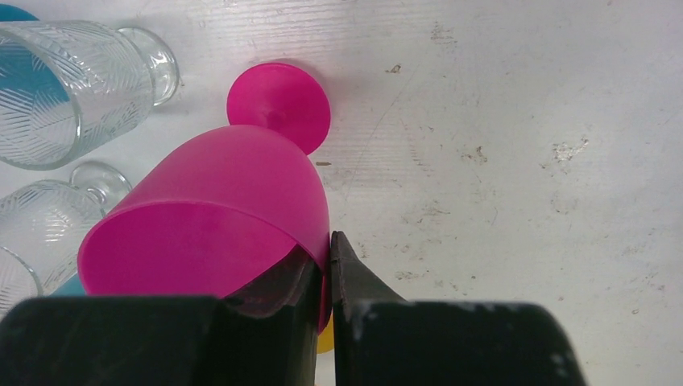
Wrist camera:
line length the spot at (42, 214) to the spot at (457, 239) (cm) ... 32.1
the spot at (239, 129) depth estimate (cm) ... 15.2
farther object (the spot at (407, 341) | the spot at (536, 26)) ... spot at (536, 26)
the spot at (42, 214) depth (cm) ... 23.2
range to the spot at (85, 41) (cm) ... 17.6
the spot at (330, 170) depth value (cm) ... 29.3
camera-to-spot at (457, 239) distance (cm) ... 31.9
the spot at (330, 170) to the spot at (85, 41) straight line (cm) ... 17.9
